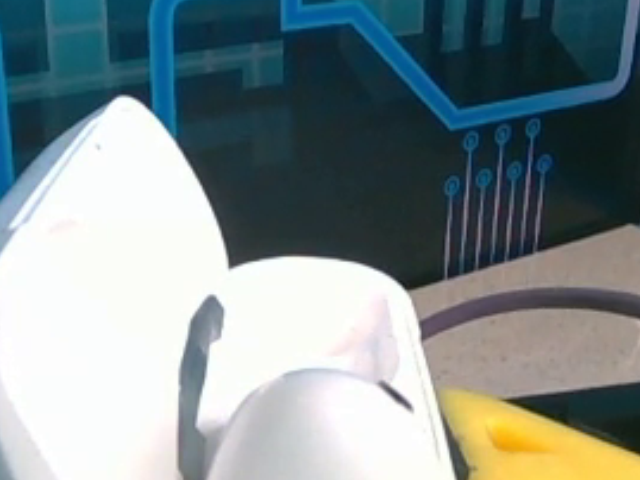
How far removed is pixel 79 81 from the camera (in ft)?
1.973

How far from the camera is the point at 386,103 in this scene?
745 mm

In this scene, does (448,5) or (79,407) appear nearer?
(79,407)

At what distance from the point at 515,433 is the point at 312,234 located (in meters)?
0.678

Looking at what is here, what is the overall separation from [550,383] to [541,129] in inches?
9.84

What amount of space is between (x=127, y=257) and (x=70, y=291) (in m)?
0.012

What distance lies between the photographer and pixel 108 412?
60mm

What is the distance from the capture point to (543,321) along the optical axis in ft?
2.585

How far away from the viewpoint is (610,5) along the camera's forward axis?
83.6 cm

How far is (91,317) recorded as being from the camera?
0.063m

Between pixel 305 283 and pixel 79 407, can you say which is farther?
pixel 305 283

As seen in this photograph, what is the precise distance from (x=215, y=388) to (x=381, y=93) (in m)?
0.675

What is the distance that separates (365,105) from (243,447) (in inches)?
27.08

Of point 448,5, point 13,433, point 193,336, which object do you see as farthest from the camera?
point 448,5

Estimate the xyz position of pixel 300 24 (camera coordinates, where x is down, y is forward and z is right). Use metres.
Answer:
(-0.159, 0.673, -0.014)

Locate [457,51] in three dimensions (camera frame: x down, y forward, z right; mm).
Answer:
(-158, 763, 115)

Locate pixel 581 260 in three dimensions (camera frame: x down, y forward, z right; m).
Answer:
(0.017, 0.888, 0.246)

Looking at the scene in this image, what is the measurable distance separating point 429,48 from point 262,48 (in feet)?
0.507

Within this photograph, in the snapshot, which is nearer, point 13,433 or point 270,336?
point 13,433

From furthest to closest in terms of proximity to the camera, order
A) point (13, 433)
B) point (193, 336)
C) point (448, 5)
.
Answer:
point (448, 5) > point (193, 336) > point (13, 433)

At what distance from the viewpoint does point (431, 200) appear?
813 millimetres

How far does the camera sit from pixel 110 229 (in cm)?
7.3

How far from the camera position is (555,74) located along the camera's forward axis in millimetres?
834
